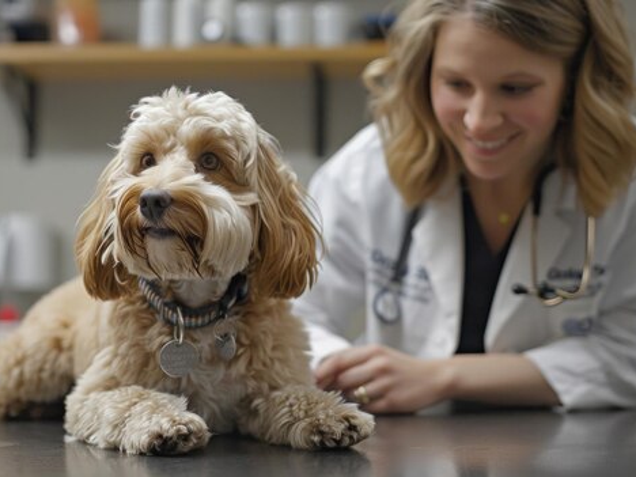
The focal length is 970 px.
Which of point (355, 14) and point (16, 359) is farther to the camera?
point (355, 14)

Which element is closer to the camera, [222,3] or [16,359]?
[16,359]

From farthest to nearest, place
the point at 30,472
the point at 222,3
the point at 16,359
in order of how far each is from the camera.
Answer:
the point at 222,3 > the point at 16,359 > the point at 30,472

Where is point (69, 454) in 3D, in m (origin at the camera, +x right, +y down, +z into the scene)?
(-0.25, 0.22, 0.97)

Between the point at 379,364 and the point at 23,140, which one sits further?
the point at 23,140

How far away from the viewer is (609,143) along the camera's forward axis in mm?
1473

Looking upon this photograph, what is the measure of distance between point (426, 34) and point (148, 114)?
1.92 ft

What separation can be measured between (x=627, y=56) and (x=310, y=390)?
30.8 inches

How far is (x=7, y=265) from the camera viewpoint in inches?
108

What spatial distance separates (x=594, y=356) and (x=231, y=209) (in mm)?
752

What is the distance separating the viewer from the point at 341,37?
263 centimetres

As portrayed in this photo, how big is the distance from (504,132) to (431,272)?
283mm

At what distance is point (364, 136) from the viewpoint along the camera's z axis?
5.63 ft

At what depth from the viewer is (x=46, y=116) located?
2.93 m

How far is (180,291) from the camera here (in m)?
1.06

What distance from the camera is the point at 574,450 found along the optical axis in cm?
101

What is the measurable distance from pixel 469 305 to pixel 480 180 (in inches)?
8.1

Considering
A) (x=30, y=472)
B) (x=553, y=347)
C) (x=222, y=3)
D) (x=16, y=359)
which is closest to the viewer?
(x=30, y=472)

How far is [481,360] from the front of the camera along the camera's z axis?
4.69 ft

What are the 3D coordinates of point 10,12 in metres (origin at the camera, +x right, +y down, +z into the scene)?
(-0.87, -0.64, 2.74)

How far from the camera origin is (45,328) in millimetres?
1256

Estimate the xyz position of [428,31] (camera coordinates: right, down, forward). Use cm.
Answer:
(17, -31, 146)

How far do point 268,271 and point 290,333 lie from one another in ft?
0.38
